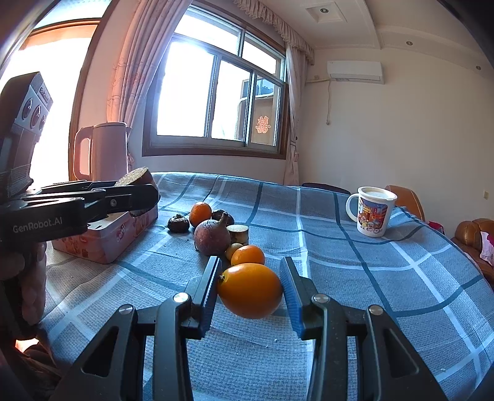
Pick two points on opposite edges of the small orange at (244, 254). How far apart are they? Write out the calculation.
Physical size ≈ 3.7 cm
Edge pixels: (232, 255), (263, 254)
Apparent size = √((263 − 232)² + (255 − 254)²) = 31 px
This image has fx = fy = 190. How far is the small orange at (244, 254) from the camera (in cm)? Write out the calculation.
Depth = focal length × physical size / apparent size = 190 × 3.7 / 31 = 22.7 cm
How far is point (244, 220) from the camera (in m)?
0.388
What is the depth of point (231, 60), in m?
1.441
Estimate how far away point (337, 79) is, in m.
1.945
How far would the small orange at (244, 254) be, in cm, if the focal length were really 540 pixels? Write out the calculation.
Depth = focal length × physical size / apparent size = 540 × 3.7 / 31 = 64.5 cm
